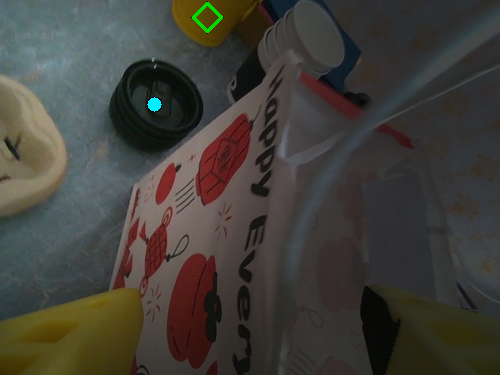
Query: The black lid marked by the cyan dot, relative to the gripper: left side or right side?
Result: left
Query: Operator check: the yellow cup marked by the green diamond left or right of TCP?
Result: left
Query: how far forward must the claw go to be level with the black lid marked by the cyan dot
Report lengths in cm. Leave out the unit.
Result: 27.1
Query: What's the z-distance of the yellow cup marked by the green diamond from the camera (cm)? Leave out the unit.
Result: 42.7
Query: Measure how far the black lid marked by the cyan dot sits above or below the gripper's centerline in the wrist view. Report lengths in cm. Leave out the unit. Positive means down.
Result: -0.9
